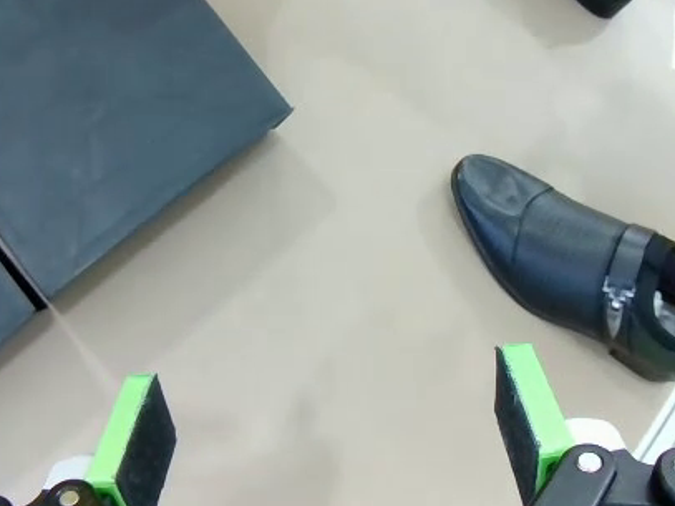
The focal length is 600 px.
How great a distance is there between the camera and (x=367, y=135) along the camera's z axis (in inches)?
19.48

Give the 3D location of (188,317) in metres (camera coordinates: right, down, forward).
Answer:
(-0.107, 0.047, 0.424)

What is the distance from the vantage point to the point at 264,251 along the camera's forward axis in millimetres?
450

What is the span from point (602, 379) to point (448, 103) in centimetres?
27.6

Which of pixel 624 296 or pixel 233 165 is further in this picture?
pixel 233 165

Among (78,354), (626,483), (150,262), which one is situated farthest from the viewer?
(150,262)

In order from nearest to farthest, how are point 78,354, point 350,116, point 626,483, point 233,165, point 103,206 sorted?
point 626,483 < point 103,206 < point 78,354 < point 233,165 < point 350,116

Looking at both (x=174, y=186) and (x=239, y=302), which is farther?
(x=239, y=302)

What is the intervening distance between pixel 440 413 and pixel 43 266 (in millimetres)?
298

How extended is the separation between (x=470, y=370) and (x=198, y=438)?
0.684 ft

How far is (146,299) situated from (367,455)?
19.5 centimetres

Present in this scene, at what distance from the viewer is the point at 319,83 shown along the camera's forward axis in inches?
19.72

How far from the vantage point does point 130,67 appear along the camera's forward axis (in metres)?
0.380

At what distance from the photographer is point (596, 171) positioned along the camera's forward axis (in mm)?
533

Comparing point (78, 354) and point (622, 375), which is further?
point (622, 375)

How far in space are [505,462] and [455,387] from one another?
73 mm

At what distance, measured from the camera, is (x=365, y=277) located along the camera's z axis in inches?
18.06

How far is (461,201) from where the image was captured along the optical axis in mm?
471

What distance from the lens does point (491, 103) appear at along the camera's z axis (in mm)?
531

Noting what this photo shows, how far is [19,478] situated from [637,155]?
0.613m

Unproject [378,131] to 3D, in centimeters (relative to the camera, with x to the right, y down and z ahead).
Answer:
(3.5, -10.1, 49.8)

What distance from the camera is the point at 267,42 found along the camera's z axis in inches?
19.82

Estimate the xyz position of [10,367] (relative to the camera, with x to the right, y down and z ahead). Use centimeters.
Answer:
(-23.3, 8.6, 38.5)
